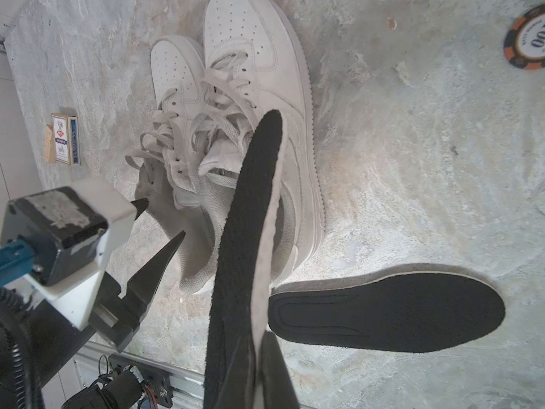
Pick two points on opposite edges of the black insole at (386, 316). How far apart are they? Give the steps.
Physical size ≈ 7.7 cm
Opposite edges: (384, 278), (389, 350)
Size in pixels = √((389 − 384)² + (350 − 278)²) = 72 px
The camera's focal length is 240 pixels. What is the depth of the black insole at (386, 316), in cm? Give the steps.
Distance from the camera = focal length × physical size / size in pixels = 240 × 7.7 / 72 = 25.7 cm
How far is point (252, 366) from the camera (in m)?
0.07
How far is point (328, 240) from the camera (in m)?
0.28
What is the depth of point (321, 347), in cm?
31.3
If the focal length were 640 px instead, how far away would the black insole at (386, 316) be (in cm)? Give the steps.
Distance from the camera = focal length × physical size / size in pixels = 640 × 7.7 / 72 = 68.4 cm
